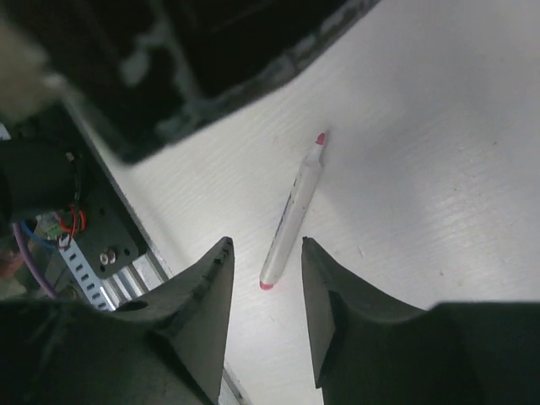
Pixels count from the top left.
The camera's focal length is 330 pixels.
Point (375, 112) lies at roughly 177 millimeters from the camera.
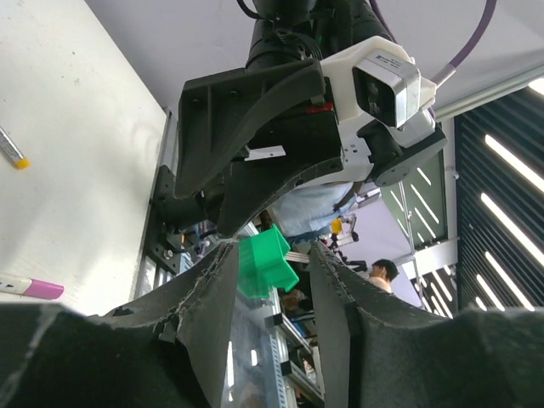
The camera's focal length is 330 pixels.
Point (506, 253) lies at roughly 3078 millimeters from the camera.
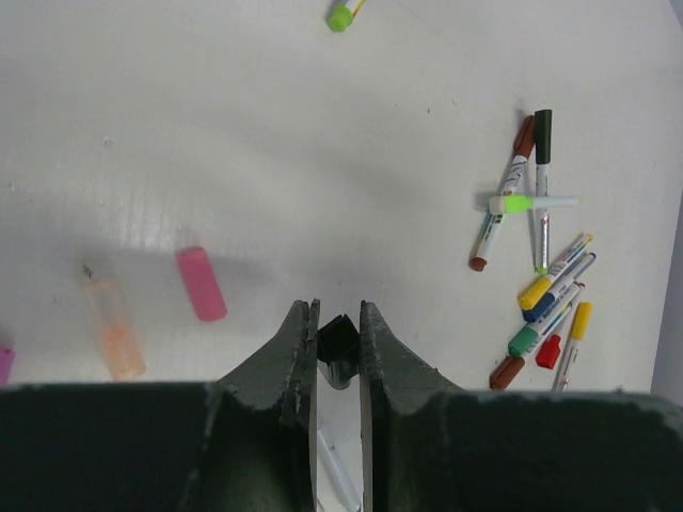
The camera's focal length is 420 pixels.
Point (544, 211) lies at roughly 345 millimeters from the camera.
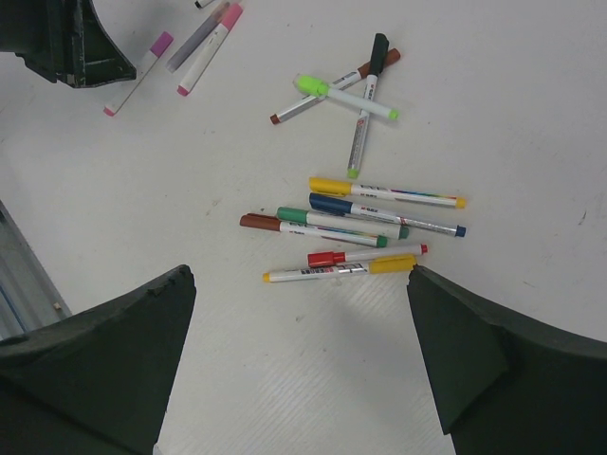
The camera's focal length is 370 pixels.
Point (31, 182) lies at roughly 460 millimeters from the camera.
